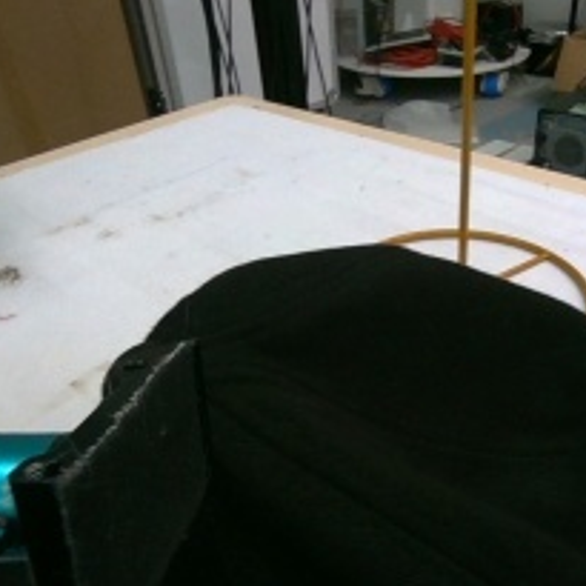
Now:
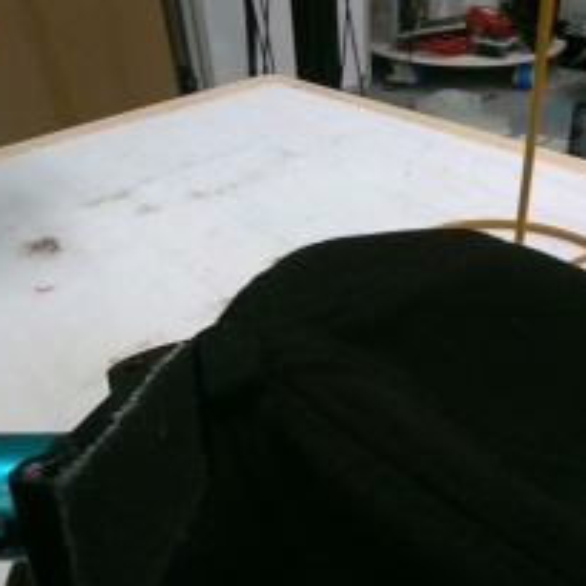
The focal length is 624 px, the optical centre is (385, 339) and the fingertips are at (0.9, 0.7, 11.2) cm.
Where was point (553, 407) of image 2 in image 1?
[469, 405]
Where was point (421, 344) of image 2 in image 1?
[340, 353]
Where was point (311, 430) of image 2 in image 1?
[226, 437]
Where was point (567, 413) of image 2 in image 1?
[483, 410]
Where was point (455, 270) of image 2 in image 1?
[371, 283]
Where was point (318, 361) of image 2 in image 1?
[234, 374]
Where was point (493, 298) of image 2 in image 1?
[408, 308]
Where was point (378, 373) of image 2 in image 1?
[294, 382]
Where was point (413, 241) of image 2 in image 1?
[333, 258]
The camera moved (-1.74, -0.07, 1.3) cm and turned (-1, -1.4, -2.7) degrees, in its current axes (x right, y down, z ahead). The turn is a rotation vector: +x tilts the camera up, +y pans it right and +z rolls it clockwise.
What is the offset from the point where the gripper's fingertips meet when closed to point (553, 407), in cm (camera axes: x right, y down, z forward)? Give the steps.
In image 1: (469, 405)
Lens distortion: small
Without the rotation = (469, 405) rotated by (1, 1.4, 2.7) degrees = (481, 398)
Disparity in x = 481 - 553 = -72 px
Pixels from centre = 481 - 385 = 96 px
Depth = (focal length * move right - pixels from centre * move ahead) / disparity = (624 * (-1.74) - 96 * 1.3) / (-72) = (-1085.76 - 124.8) / (-72) = -1210.56 / (-72) = 16.8 cm
Right of the camera = (x - centre x) * depth / focal length = (553 - 385) * 16.8 / 624 = 4.5 cm
Down from the camera = (y - centre y) * depth / focal length = (407 - 339) * 16.8 / 624 = 1.8 cm
Offset = (right, down, depth) - fingertips = (4.5, 1.8, 16.8) - (0.9, 0.7, 11.2) = (3.6, 1.1, 5.6) cm
Would closing now pinch that exact spot? no
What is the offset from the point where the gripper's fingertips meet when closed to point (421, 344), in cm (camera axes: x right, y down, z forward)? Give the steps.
In image 1: (340, 353)
Lens distortion: small
Without the rotation = (340, 353) rotated by (1, 1.4, 2.7) degrees = (355, 340)
Disparity in x = 355 - 421 = -66 px
Pixels from centre = 355 - 385 = -30 px
Depth = (focal length * move right - pixels from centre * move ahead) / disparity = (624 * (-1.74) - (-30) * 1.3) / (-66) = (-1085.76 - (-39)) / (-66) = -1046.76 / (-66) = 15.9 cm
Right of the camera = (x - centre x) * depth / focal length = (421 - 385) * 15.9 / 624 = 0.9 cm
Down from the camera = (y - centre y) * depth / focal length = (344 - 339) * 15.9 / 624 = 0.1 cm
Offset = (right, down, depth) - fingertips = (0.9, 0.1, 15.9) - (0.9, 0.7, 11.2) = (0.0, -0.6, 4.7) cm
Would closing now pinch that exact spot? no
